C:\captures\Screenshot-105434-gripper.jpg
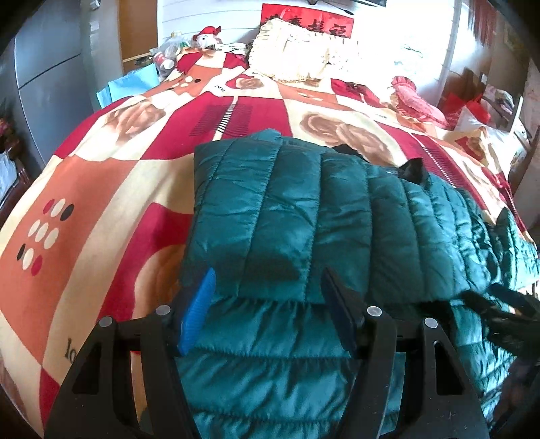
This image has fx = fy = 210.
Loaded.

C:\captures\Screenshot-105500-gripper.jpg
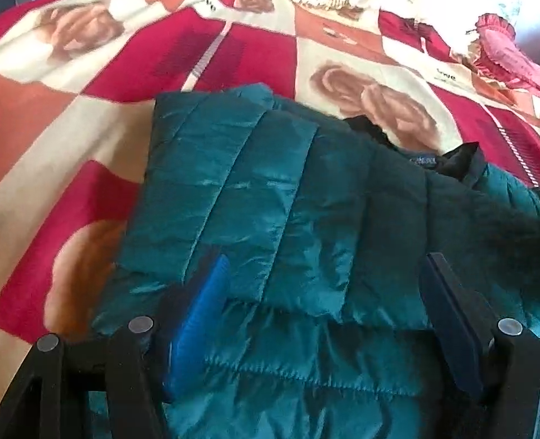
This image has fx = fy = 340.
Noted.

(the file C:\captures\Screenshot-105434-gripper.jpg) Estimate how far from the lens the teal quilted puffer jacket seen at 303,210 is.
The depth is 6.4 inches.
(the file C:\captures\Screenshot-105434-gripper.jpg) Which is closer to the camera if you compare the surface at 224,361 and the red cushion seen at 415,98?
The surface at 224,361 is the nearer one.
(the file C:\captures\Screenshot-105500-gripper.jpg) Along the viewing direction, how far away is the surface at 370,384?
Estimated at 6.7 inches.
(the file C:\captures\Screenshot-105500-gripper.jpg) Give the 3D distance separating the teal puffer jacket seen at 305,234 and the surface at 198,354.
~5.2 inches
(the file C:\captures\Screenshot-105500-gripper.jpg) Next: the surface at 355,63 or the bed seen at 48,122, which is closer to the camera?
the bed seen at 48,122
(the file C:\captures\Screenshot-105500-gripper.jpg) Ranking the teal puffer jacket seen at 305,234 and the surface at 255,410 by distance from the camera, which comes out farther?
I'd go with the teal puffer jacket seen at 305,234.
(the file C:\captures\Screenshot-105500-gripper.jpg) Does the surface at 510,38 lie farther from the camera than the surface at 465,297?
Yes.
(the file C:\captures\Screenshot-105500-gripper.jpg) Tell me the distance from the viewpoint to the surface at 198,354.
3.4 inches.
